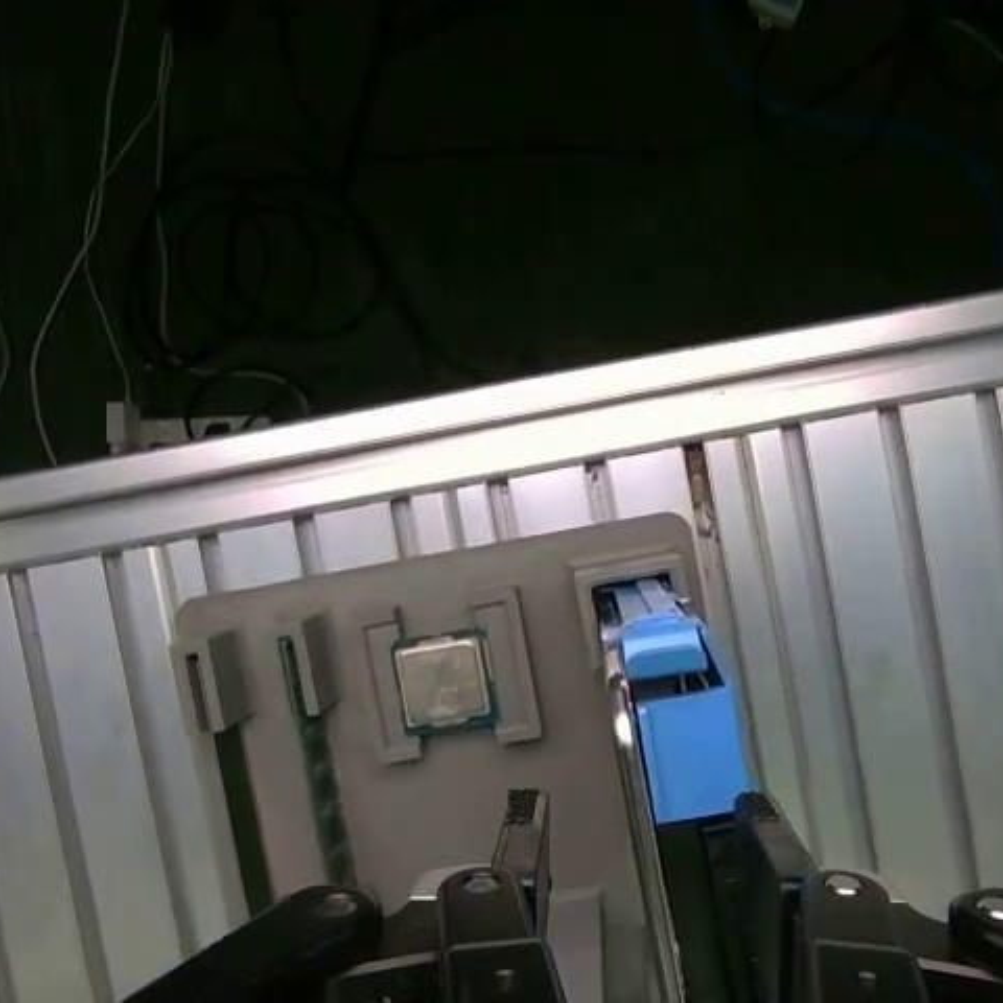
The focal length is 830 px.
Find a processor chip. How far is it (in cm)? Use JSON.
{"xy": [439, 682], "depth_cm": 31.2}
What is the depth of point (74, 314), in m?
1.17
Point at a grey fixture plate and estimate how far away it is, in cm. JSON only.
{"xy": [552, 575], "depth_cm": 32.4}
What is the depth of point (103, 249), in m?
1.17
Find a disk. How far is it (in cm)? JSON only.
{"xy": [682, 721], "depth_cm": 17.3}
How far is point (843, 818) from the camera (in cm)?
33.5
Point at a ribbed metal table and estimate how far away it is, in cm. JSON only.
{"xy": [970, 502], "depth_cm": 33.2}
